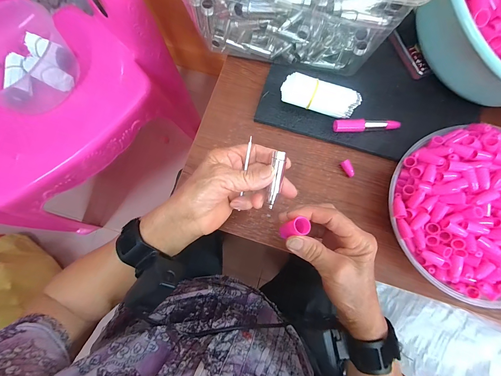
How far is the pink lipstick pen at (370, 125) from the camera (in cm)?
37.6
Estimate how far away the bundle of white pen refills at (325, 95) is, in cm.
36.7
